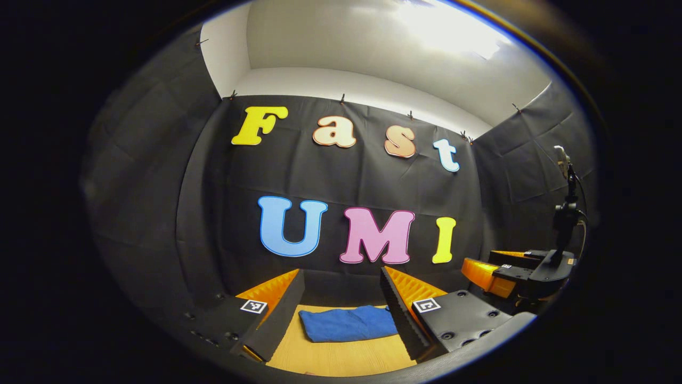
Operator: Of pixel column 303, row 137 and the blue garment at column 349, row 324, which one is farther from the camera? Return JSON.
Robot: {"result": "pixel column 303, row 137"}
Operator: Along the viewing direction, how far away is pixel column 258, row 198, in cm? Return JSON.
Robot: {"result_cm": 75.3}
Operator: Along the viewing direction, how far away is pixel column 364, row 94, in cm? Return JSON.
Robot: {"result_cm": 127.5}
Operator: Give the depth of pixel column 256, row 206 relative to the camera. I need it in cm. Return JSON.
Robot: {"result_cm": 74.6}
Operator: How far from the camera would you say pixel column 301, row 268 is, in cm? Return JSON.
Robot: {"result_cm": 73.5}
